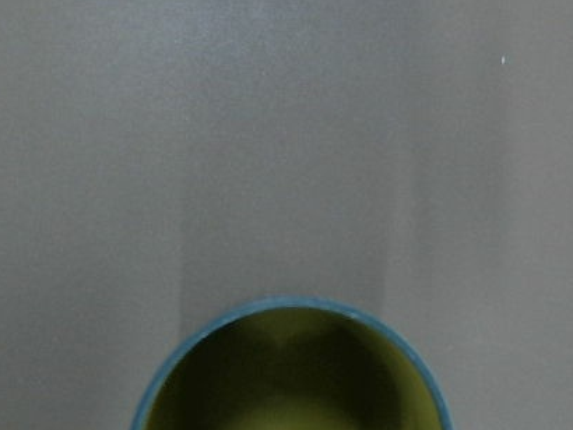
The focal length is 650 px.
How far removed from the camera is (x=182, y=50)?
0.849 ft

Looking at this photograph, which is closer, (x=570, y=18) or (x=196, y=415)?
(x=196, y=415)

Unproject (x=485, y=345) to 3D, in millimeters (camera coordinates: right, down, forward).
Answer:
(81, 53, 259)

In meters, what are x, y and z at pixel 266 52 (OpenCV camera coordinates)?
(-0.008, -0.065, 0.261)

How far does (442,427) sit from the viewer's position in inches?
6.32

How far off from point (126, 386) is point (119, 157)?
89 millimetres

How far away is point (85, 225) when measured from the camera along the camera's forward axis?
0.252 metres

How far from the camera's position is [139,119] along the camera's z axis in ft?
0.839

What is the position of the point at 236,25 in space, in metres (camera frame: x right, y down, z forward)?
(-0.020, -0.075, 0.261)

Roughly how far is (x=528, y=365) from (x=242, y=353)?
0.116 m

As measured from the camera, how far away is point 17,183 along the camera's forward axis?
25.1cm

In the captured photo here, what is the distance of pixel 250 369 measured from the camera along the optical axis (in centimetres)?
25.1

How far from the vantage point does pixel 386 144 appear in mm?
262

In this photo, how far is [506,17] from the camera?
26.8 cm

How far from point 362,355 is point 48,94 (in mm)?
159

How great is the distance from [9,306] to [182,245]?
0.228ft

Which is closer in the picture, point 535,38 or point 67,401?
point 67,401

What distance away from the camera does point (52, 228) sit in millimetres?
251

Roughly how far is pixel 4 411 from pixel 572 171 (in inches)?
9.63

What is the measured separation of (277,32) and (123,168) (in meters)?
0.081
